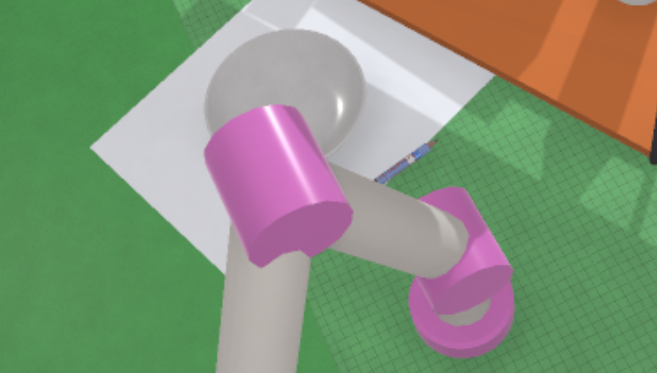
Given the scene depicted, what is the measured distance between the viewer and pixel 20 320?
217.4 cm

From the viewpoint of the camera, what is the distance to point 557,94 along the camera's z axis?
3.777 feet

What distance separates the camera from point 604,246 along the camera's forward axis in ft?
3.574

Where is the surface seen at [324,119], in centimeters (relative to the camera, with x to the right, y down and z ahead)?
(-0.4, -6.8, 119.4)

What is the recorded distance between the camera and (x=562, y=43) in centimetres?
117.5

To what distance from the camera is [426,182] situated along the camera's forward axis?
1.149 meters

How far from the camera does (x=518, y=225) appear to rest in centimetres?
111.3

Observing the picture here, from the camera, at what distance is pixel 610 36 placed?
1170 millimetres

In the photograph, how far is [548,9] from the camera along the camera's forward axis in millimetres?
1195

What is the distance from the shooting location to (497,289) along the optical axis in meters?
0.963
